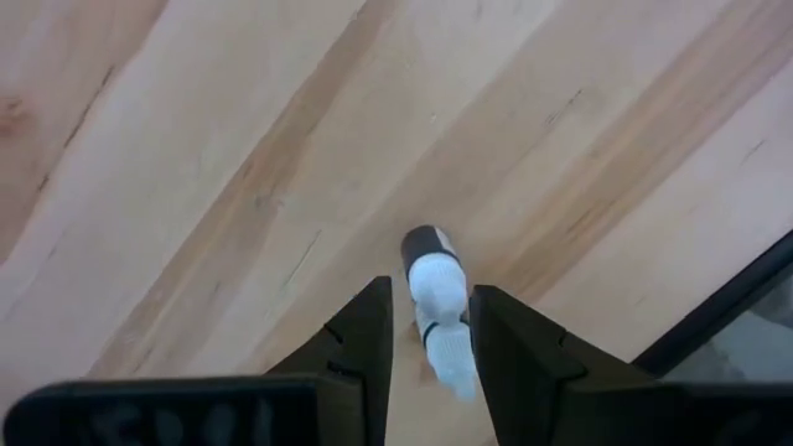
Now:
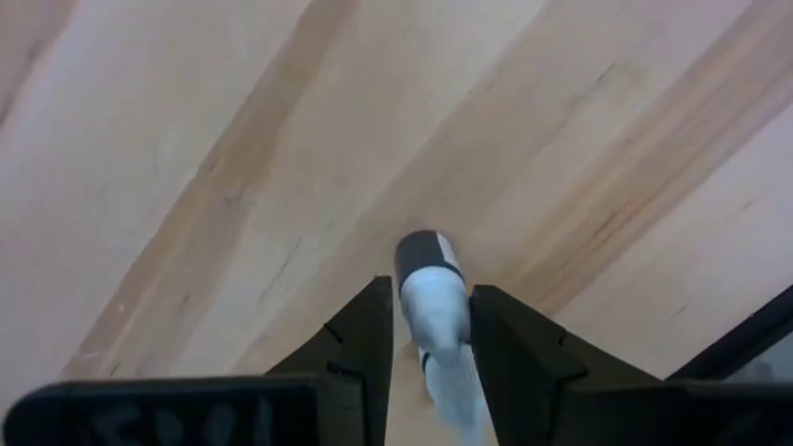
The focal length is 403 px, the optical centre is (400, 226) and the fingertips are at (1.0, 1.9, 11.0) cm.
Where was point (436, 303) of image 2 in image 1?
[437, 285]
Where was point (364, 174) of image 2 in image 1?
[375, 178]
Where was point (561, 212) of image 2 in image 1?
[542, 210]
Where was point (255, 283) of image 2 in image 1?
[279, 271]
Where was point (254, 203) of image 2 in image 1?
[281, 204]
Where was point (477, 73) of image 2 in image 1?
[470, 96]
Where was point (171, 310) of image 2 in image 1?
[204, 296]
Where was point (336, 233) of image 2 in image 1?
[350, 228]
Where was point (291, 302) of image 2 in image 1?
[309, 289]
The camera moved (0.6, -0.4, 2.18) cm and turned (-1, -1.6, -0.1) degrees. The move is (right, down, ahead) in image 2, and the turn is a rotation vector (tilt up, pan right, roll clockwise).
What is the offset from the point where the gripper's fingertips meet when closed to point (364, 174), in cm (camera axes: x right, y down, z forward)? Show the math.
Same point in image 1: (375, 178)
Lens distortion: small
Without the rotation = (375, 178) rotated by (1, 1.6, 0.1) degrees = (386, 171)
Parallax in x = 386 - 364 = 22 px
Pixels from centre = 386 - 400 = -14 px
Depth = (focal length · move right - pixels from centre · move ahead) / parallax = (403 · 0.6 - (-14) · 2.18) / 22 = (241.8 - (-30.52)) / 22 = 272.32 / 22 = 12.4 cm
Right of the camera = (x - centre x) · depth / focal length = (364 - 400) · 12.4 / 403 = -1.1 cm
Down from the camera = (y - centre y) · depth / focal length = (174 - 226) · 12.4 / 403 = -1.6 cm
Offset = (right, down, depth) - fingertips = (-1.1, -1.6, 12.4) - (1.0, 1.9, 11.0) = (-2.1, -3.5, 1.4) cm
If I closed now, would that point be between the fingertips? no
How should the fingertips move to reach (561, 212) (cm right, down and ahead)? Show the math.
Same point in image 1: (542, 210)
Lens distortion: small
Without the rotation = (542, 210) rotated by (1, 1.6, 0.1) degrees = (555, 203)
Parallax in y = 203 - 212 = -9 px, too small to triangulate
Estimated depth ≈ 13.1 cm
Right of the camera = (x - centre x) · depth / focal length = (561 - 400) · 13.1 / 403 = 5.2 cm
Down from the camera = (y - centre y) · depth / focal length = (212 - 226) · 13.1 / 403 = -0.5 cm
Offset = (right, down, depth) - fingertips = (5.2, -0.5, 13.1) - (1.0, 1.9, 11.0) = (4.2, -2.4, 2.1) cm
If I closed now, would that point be between the fingertips? no
